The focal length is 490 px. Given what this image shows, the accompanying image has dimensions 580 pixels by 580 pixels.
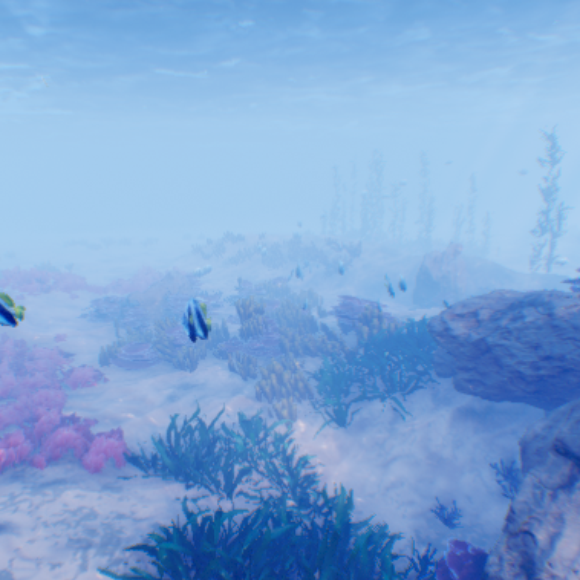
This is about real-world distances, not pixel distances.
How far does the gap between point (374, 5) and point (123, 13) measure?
1068 centimetres

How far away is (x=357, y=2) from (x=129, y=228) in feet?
169

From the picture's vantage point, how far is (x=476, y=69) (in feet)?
124

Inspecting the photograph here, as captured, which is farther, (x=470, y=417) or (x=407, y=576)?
(x=470, y=417)

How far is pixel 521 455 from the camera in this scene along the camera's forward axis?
28.7ft

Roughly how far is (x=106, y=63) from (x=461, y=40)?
2016cm

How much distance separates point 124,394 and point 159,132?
63.2 meters

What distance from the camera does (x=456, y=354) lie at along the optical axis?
1010cm

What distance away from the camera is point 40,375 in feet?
46.0

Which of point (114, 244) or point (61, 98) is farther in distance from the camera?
point (114, 244)

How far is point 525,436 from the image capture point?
8324 mm

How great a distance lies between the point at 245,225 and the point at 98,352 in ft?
180

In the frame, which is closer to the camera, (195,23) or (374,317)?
(374,317)

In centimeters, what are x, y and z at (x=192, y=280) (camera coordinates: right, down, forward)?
(-496, -36, 2402)

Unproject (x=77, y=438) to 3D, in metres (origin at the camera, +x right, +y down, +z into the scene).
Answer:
(-4.65, 3.24, 9.86)

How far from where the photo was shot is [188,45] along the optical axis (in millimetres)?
27203

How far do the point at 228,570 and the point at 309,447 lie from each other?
4776 mm

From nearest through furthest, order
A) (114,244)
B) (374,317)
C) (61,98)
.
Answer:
1. (374,317)
2. (61,98)
3. (114,244)

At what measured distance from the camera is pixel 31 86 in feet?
116

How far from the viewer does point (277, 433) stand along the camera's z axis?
10.5m

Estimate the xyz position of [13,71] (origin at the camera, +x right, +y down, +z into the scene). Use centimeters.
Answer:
(-1753, -1361, 3052)

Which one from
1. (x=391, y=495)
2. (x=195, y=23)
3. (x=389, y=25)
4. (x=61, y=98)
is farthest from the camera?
(x=61, y=98)

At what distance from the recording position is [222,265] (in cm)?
3336
